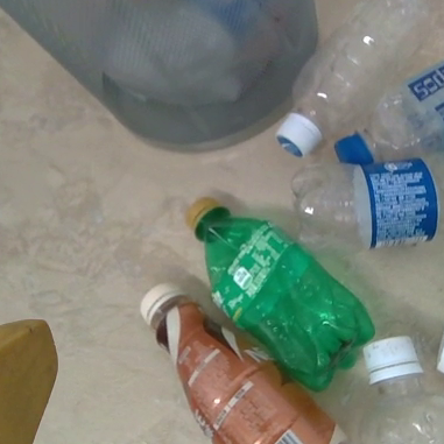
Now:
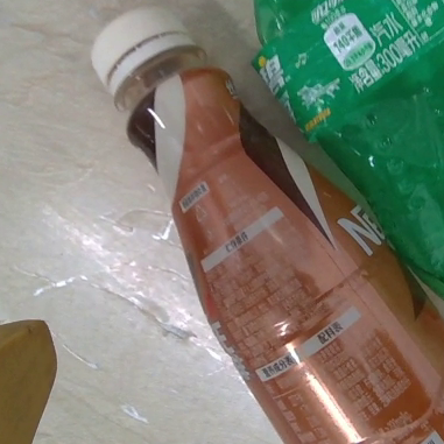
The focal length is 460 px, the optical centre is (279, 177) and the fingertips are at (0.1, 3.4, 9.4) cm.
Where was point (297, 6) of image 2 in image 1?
[223, 269]
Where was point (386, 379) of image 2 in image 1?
[265, 409]
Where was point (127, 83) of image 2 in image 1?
[155, 315]
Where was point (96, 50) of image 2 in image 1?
[141, 306]
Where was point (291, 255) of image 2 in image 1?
[223, 365]
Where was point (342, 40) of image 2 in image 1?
[240, 278]
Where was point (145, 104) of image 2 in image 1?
[162, 321]
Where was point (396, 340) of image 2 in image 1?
[271, 393]
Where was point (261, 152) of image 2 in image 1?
[212, 330]
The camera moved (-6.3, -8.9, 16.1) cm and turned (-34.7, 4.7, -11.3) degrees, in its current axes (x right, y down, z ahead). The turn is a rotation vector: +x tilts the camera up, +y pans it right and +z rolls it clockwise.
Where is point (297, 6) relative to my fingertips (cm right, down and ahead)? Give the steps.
In image 1: (223, 269)
Lens distortion: small
Corrected for the turn = (223, 269) rotated by (34.7, -4.7, 11.3) degrees = (189, -40)
Disparity in x = 189 - 297 = -108 px
Pixels from centre = 189 - 279 = -90 px
Depth = (focal length * move right - pixels from centre * move ahead) / disparity = (460 * (-6.3) - (-90) * 16.1) / (-108) = (-2898 - (-1449)) / (-108) = -1449 / (-108) = 13.4 cm
Right of the camera = (x - centre x) * depth / focal length = (297 - 279) * 13.4 / 460 = 0.5 cm
Down from the camera = (y - centre y) * depth / focal length = (6 - 177) * 13.4 / 460 = -5.0 cm
Offset = (right, down, depth) - fingertips = (0.5, -5.0, 13.4) - (0.1, 3.4, 9.4) = (0.4, -8.4, 4.0) cm
Between the fingers? no
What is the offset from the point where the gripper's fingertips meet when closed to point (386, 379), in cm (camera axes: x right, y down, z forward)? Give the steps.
In image 1: (265, 409)
Lens distortion: small
Corrected for the turn = (265, 409) rotated by (34.7, -4.7, 11.3) degrees = (215, 105)
Disparity in y = 105 - 379 = -274 px
Pixels from centre = 105 - 177 = -72 px
Depth = (focal length * move down - pixels from centre * move ahead) / disparity = (460 * (-8.9) - (-72) * 16.1) / (-274) = (-4094 - (-1159.2)) / (-274) = -2934.8 / (-274) = 10.7 cm
Right of the camera = (x - centre x) * depth / focal length = (386 - 279) * 10.7 / 460 = 2.5 cm
Down from the camera = (y - centre y) * depth / focal length = (379 - 177) * 10.7 / 460 = 4.7 cm
Offset = (right, down, depth) - fingertips = (2.5, 4.7, 10.7) - (0.1, 3.4, 9.4) = (2.4, 1.3, 1.3) cm
Between the fingers? maybe
